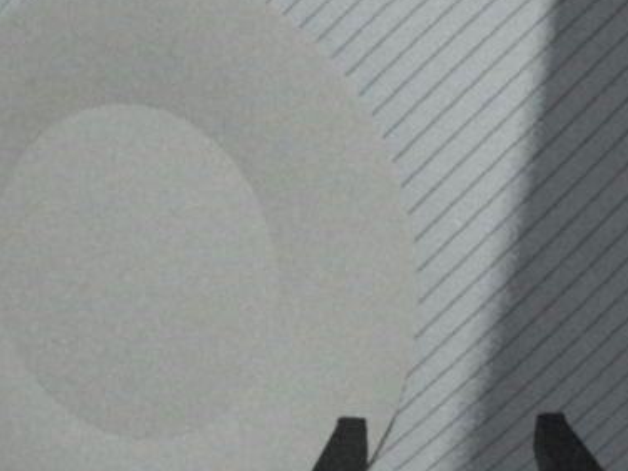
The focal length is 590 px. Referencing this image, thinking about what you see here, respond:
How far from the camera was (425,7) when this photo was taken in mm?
191

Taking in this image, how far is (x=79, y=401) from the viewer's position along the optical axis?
0.758 ft

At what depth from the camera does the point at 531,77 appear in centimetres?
18.6

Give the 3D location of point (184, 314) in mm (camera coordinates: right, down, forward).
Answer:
(-49, 29, 216)

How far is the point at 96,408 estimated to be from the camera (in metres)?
0.23

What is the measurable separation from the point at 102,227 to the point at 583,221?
177mm

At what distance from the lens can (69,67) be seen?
0.691 feet

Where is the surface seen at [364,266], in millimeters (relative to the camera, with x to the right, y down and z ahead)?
(16, 10, 190)

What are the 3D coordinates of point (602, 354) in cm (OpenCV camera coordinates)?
(10.2, 4.4, 19.0)

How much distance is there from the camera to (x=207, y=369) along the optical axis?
0.22 metres

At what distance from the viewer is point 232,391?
0.21 metres

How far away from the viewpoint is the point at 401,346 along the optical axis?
0.19 meters

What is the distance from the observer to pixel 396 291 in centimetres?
18.6
